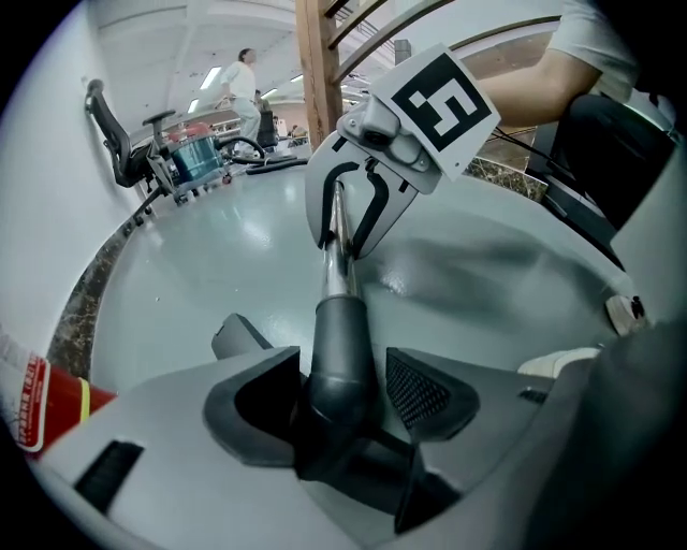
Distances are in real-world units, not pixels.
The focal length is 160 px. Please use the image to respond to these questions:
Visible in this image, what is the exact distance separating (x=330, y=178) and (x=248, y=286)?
0.584 ft

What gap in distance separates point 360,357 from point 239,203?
622mm

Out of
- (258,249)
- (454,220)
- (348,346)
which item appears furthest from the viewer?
(454,220)

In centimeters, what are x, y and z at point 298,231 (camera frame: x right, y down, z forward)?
(-8.8, -7.8, 30.5)

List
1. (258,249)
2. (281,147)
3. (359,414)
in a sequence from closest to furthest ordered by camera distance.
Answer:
(359,414) < (258,249) < (281,147)

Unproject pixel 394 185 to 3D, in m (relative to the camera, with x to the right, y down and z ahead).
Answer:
(0.049, -0.084, 0.143)

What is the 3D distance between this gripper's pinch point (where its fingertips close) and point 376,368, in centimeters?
4.8

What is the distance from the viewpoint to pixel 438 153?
0.094 metres

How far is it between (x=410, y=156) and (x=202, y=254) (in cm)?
40.2

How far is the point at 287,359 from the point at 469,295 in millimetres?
216

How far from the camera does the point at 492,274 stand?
19.6 cm

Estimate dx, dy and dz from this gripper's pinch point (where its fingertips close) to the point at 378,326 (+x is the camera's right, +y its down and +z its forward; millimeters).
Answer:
(28, 4, 52)

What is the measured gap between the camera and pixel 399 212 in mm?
157

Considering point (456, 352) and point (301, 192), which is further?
point (301, 192)

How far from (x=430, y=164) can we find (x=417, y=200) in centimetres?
29.7

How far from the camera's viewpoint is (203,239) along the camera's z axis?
330mm

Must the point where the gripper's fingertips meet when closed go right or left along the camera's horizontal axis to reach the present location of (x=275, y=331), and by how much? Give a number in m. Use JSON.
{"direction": "left", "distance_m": 0.082}

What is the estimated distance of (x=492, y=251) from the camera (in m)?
0.232

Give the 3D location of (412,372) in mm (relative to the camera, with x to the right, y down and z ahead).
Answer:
(31, 45, 62)

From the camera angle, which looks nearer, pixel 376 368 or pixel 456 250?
pixel 376 368

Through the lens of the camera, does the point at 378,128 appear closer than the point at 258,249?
Yes

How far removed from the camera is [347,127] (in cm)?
10.7

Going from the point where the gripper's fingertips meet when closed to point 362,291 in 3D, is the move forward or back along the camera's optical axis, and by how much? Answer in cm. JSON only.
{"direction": "forward", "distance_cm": 8.4}

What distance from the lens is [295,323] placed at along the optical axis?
6.62 inches

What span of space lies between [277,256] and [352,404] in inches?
9.40

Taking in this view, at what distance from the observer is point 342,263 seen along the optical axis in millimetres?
148

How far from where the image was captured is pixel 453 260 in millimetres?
223
